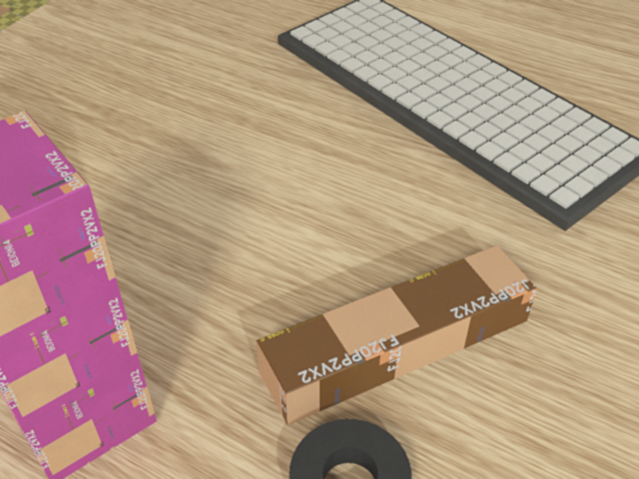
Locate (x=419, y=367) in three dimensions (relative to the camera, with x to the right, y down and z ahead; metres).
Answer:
(0.067, 0.086, 0.516)

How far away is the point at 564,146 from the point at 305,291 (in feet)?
0.861

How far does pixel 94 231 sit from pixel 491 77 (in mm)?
474

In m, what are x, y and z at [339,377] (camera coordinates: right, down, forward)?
(0.013, 0.085, 0.477)

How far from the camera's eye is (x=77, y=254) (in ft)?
1.192

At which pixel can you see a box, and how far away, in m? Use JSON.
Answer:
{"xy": [30, 285], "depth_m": 0.356}

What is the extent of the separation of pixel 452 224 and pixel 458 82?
0.565ft

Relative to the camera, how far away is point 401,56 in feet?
2.458

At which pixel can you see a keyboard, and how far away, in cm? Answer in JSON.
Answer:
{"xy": [474, 109], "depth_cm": 69.0}

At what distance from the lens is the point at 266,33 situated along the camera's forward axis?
81.1cm

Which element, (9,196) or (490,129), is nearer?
(9,196)

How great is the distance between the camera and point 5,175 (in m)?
0.348

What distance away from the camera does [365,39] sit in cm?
77.1

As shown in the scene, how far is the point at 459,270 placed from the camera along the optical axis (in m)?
0.528

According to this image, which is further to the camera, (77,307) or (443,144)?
(443,144)

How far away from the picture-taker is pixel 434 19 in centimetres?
83.0

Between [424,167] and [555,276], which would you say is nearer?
[555,276]

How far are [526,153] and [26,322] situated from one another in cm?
43.5

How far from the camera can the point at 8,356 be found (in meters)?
0.373
